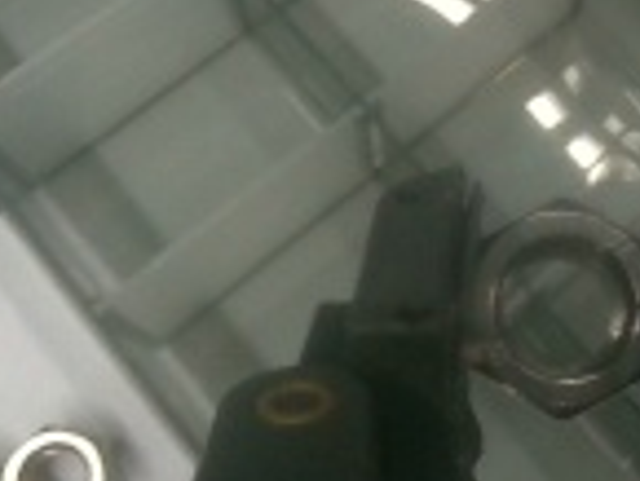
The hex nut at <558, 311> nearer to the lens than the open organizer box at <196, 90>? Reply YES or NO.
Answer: YES.
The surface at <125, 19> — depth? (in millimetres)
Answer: 201 millimeters.
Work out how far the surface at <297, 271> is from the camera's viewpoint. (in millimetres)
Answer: 222 millimeters.
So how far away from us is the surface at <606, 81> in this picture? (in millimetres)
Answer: 224 millimeters.
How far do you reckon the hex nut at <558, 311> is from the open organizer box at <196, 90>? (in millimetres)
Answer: 152 millimeters.
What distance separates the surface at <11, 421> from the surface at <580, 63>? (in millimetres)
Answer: 153 millimeters.
